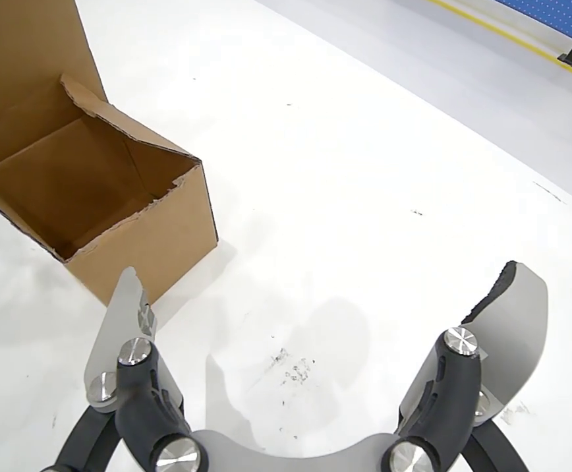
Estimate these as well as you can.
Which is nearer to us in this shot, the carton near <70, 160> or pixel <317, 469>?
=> pixel <317, 469>
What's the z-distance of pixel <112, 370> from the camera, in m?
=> ~0.087 m
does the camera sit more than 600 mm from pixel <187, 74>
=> no
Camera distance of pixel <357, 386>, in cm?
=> ~19.0 cm
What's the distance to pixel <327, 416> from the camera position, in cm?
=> ~18.1 cm
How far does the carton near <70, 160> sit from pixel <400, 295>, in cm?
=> ~24.0 cm
